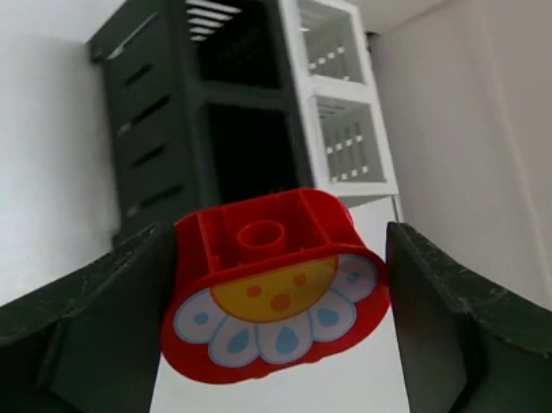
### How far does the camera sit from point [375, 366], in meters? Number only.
0.598

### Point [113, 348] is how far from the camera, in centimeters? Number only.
10.4

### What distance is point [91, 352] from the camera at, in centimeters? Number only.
9.4

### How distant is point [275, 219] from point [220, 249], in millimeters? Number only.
19

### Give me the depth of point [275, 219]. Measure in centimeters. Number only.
15.4

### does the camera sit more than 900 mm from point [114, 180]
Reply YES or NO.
NO.

